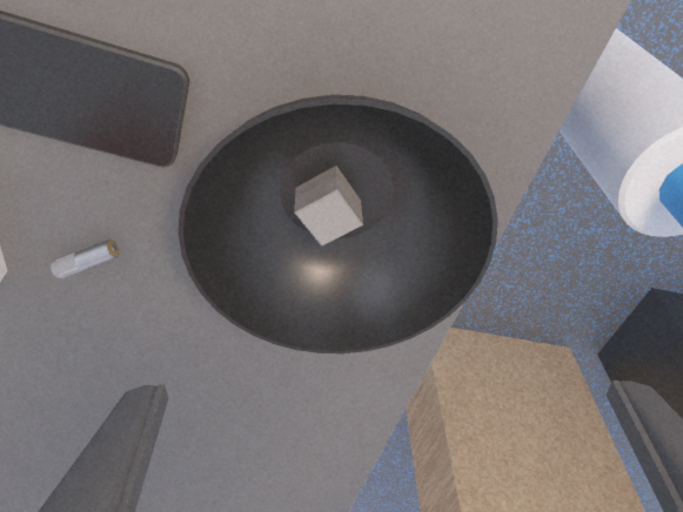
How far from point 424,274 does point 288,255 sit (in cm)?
9.9

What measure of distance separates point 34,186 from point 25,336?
15.8 centimetres

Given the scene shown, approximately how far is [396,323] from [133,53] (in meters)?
0.241

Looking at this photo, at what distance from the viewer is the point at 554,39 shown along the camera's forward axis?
32.9 centimetres

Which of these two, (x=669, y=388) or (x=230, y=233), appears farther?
(x=669, y=388)

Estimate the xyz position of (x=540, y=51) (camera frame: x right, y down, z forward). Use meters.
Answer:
(0.118, -0.122, 0.333)

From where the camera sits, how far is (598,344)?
1.833 metres

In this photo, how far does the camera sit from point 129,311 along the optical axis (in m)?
0.457

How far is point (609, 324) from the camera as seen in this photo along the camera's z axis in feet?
5.823

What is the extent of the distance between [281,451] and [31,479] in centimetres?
28.0

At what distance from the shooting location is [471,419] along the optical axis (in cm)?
149.0

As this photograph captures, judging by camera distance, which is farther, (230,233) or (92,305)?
(92,305)

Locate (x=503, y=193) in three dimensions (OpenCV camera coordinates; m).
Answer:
(0.114, -0.044, 0.395)

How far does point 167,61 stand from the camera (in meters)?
0.327

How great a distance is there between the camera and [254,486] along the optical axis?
634 mm

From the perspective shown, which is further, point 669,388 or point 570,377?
point 570,377

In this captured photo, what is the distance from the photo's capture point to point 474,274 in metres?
0.360
